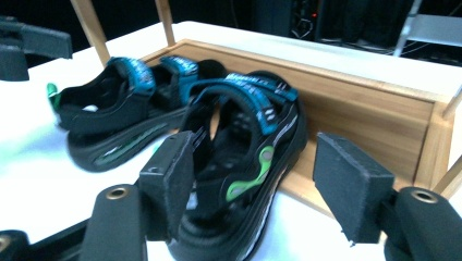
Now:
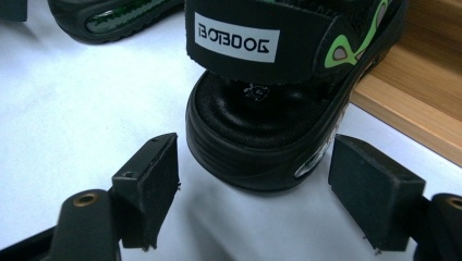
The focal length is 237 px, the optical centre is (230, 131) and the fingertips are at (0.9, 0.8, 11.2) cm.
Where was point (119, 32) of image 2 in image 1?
[117, 161]
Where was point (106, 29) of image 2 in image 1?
[108, 162]
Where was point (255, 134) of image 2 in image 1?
[204, 238]
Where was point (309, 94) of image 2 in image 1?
[239, 204]
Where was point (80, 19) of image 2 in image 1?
[91, 158]
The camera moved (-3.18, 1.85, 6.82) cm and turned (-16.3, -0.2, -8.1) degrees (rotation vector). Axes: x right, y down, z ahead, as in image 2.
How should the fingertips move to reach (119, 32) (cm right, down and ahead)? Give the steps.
Same point in image 1: (117, 161)
Lens distortion: small
With the camera's turn undone = (117, 161) rotated by (16.3, 0.2, 8.1) degrees = (118, 77)
Disparity in y = 77 − 32 = 45 px
Pixels from centre = 77 − 131 = -54 px
Depth = (focal length × move down − pixels from centre × move ahead) ÷ disparity = (237 × 1.85 − (-54) × 6.82) ÷ 45 = (438.45 − (-368.28)) ÷ 45 = 806.73 ÷ 45 = 17.9 cm
Right of the camera = (x − centre x) × depth ÷ focal length = (119 − 230) × 17.9 ÷ 237 = -8.4 cm
Down from the camera = (y − centre y) × depth ÷ focal length = (32 − 131) × 17.9 ÷ 237 = -7.5 cm
Offset = (right, down, depth) − fingertips = (-8.4, -7.5, 17.9) − (0.9, 0.8, 11.2) = (-9.3, -8.3, 6.7) cm
Would the fingertips close on that exact spot? no
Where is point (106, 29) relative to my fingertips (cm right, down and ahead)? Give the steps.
Same point in image 1: (108, 162)
Lens distortion: small
With the camera's turn undone = (108, 162) rotated by (16.3, 0.2, 8.1) degrees = (109, 77)
Disparity in y = 77 − 29 = 48 px
Pixels from centre = 77 − 131 = -54 px
Depth = (focal length × move down − pixels from centre × move ahead) ÷ disparity = (237 × 1.85 − (-54) × 6.82) ÷ 48 = (438.45 − (-368.28)) ÷ 48 = 806.73 ÷ 48 = 16.8 cm
Right of the camera = (x − centre x) × depth ÷ focal length = (106 − 230) × 16.8 ÷ 237 = -8.8 cm
Down from the camera = (y − centre y) × depth ÷ focal length = (29 − 131) × 16.8 ÷ 237 = -7.2 cm
Offset = (right, down, depth) − fingertips = (-8.8, -7.2, 16.8) − (0.9, 0.8, 11.2) = (-9.7, -8.0, 5.6) cm
Would the fingertips close on that exact spot? no
